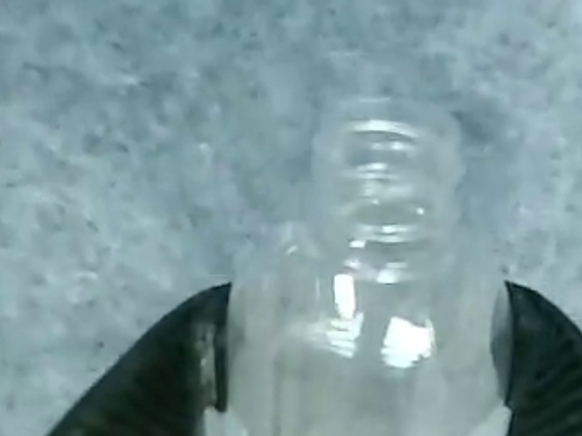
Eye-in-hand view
Input: Calculate the distance from the open-necked bottle at (381, 184) to pixel (510, 35). Reply in plain English.
Output: Roughly 1.1 in.
Input: 2.6 in: is pixel (71, 153) farther than that from the camera? (yes/no)
Output: Yes.
Input: how far away is pixel (402, 119) from pixel (86, 275)
Reply in plain English.
Output: Somewhere around 2.6 in.
Input: Depth order question: does pixel (86, 275) come after the open-necked bottle at (381, 184) going away from the camera? (yes/no)
Output: Yes.
Input: For this image, determine the depth of pixel (222, 91). Reply in plain English.
Output: Looks like 4.8 in.
Input: I need the actual distance from pixel (222, 91) to pixel (81, 90), not the on-screen one. Reply in plain English.
Output: That's roughly 0.9 in.
